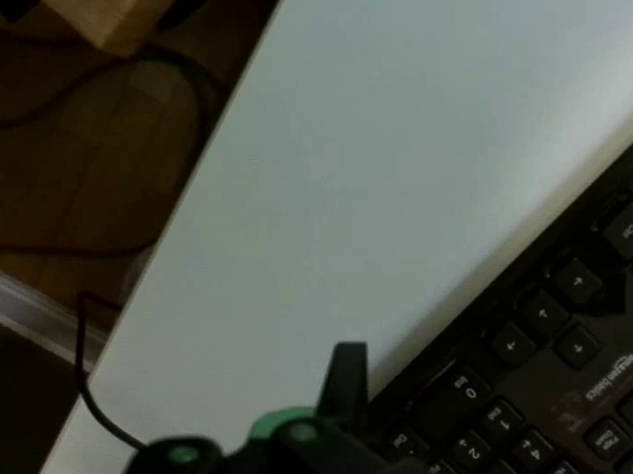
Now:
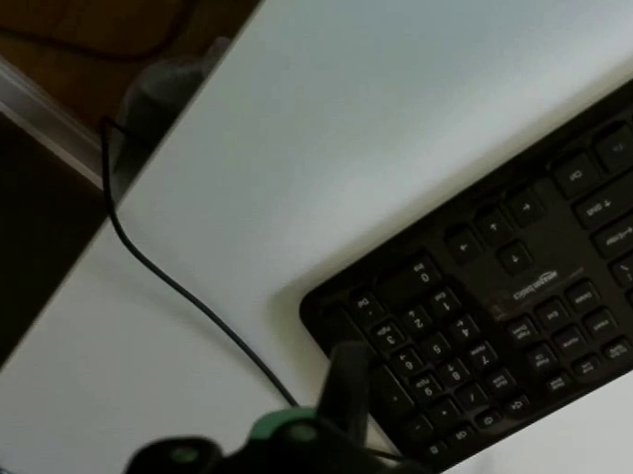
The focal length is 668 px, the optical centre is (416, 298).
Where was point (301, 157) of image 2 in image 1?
[297, 278]
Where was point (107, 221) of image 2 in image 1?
[80, 399]
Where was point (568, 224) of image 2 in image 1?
out of view
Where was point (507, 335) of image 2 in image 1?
[590, 448]
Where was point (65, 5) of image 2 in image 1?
[64, 214]
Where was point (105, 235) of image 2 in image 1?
[78, 416]
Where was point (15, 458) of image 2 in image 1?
out of view
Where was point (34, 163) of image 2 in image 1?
[41, 371]
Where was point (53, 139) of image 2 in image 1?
[61, 344]
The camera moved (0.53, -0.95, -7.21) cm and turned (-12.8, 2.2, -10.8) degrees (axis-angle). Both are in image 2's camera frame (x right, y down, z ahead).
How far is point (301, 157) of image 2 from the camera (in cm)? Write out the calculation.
In image 1: (297, 278)
Lens distortion: small
Corrected for the turn = (297, 278) rotated by (12.8, -2.2, 10.8) degrees = (286, 99)
Shift in y = 99 - 157 = -58 px
Pixels from centre = 99 - 298 = -199 px
Depth = (focal length * move down - pixels from centre * move ahead) / shift = (668 * (-0.95) - (-199) * (-7.21)) / (-58) = (-634.6 - 1434.79) / (-58) = -2069.39 / (-58) = 35.7 cm
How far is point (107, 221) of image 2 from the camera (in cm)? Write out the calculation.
In image 1: (80, 399)
Lens distortion: small
Corrected for the turn = (80, 399) rotated by (12.8, -2.2, 10.8) degrees = (47, 182)
Shift in x = 47 - 107 = -60 px
Pixels from centre = 47 - 416 = -369 px
Depth = (focal length * move right - pixels from centre * move ahead) / shift = (668 * 0.53 - (-369) * (-7.21)) / (-60) = (354.04 - 2660.49) / (-60) = -2306.45 / (-60) = 38.4 cm
